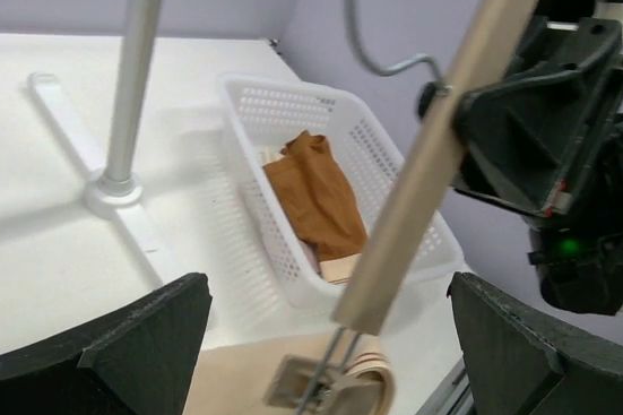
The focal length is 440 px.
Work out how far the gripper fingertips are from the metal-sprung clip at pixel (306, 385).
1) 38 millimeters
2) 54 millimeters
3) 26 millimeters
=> 2
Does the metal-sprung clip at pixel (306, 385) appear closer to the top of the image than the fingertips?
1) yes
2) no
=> 2
